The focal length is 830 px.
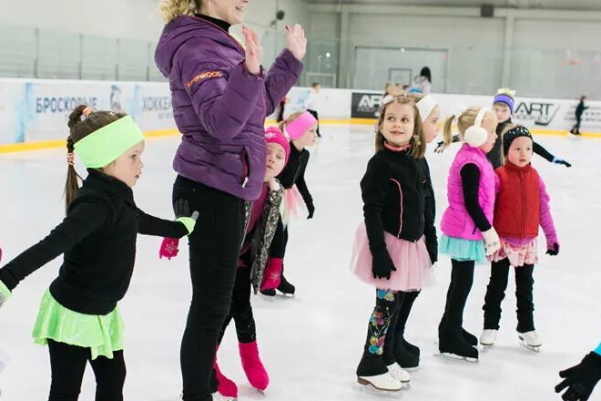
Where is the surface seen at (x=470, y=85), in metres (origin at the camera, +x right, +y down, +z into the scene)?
(4.77, -3.23, 23.28)

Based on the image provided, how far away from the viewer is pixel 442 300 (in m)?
4.73

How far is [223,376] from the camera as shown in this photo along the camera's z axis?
305 cm

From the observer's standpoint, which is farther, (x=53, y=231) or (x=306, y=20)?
(x=306, y=20)

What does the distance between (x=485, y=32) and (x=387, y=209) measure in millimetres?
24039

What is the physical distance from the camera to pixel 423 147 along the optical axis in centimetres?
313

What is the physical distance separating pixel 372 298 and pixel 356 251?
4.72 ft

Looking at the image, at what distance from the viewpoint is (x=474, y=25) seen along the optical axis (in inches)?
1023

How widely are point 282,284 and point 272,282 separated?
4.75 feet

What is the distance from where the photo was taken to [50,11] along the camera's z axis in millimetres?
14938

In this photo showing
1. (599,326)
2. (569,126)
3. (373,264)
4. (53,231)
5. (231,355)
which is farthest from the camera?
(569,126)

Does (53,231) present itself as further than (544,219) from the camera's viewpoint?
No

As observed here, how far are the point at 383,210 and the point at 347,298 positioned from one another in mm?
1596

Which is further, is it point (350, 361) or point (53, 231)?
point (350, 361)

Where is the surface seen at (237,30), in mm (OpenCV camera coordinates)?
(-1284, -3450, 17018)

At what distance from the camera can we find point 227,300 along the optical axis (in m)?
2.44

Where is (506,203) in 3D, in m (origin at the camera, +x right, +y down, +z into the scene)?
(0.93, 0.01, 3.72)

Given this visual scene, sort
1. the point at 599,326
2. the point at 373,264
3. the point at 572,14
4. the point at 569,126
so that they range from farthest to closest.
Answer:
the point at 572,14
the point at 569,126
the point at 599,326
the point at 373,264

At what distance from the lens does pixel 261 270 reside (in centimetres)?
309

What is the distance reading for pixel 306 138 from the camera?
12.9 feet

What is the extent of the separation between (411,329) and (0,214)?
3.70 metres

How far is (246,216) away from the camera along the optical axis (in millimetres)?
2504

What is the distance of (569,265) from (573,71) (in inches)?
701
